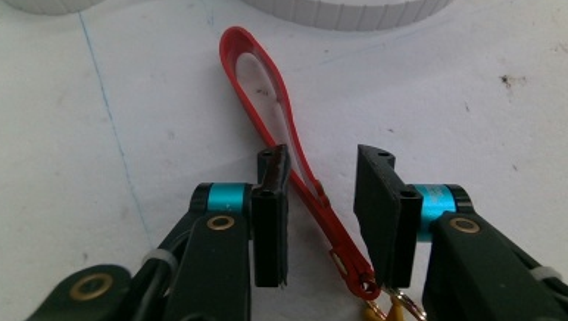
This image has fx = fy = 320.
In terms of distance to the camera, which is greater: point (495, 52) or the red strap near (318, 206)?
point (495, 52)
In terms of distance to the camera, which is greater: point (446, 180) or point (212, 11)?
point (212, 11)
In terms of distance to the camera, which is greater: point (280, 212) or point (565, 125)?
point (565, 125)
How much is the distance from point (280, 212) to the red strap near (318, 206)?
5 cm
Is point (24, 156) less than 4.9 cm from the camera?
no
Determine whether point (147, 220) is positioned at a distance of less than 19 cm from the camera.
yes
